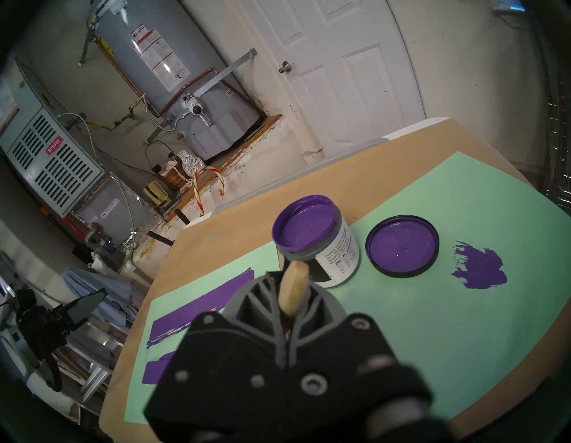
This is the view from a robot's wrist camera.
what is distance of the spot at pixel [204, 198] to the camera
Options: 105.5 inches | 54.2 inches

54.2 inches

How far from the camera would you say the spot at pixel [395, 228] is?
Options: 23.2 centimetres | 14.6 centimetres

23.2 centimetres

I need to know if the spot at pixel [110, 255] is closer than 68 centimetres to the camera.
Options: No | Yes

No

